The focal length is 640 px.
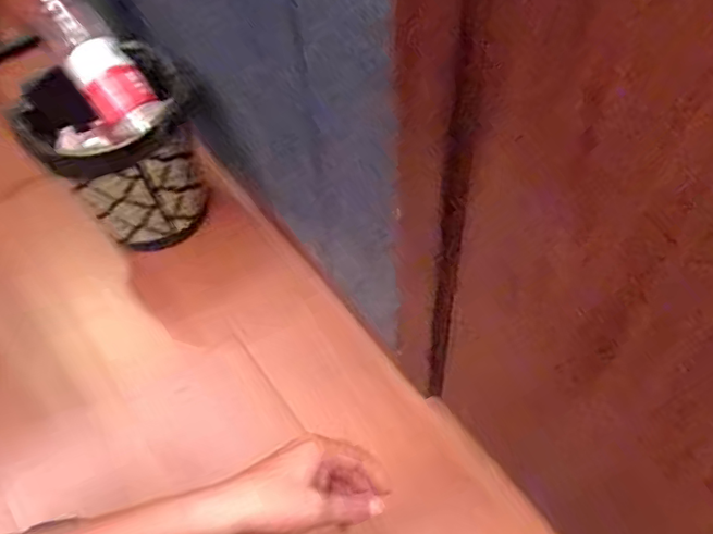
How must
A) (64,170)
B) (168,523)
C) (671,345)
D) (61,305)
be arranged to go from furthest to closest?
(61,305), (64,170), (671,345), (168,523)

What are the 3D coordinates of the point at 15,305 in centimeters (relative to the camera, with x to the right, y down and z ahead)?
(-63.3, 7.0, 121.2)

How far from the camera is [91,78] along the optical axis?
38.69 inches

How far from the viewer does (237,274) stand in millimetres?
1192

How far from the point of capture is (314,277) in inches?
46.81

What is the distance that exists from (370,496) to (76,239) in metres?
0.801

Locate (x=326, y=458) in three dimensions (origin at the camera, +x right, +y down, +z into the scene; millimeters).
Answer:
(-25, 158, 532)

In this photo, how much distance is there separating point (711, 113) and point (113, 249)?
3.089 feet

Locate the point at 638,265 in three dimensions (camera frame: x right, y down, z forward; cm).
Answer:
(34.4, -0.1, 76.8)

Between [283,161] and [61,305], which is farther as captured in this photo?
[61,305]

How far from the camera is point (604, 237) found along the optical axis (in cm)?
77.7

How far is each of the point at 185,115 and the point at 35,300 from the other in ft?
1.590

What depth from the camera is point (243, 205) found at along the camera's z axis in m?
1.126

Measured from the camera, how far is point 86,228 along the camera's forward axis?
1103 millimetres

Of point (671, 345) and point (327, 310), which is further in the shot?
point (327, 310)

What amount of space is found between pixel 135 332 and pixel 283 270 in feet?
0.999

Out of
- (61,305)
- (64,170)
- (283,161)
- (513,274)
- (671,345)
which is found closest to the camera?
(671,345)

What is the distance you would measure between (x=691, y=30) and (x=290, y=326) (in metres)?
0.859

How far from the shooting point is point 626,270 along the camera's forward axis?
775mm

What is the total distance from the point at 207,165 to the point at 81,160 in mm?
198

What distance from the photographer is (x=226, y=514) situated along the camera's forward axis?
1.652 feet

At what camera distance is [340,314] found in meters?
1.200

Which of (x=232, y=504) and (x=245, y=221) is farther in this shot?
(x=245, y=221)
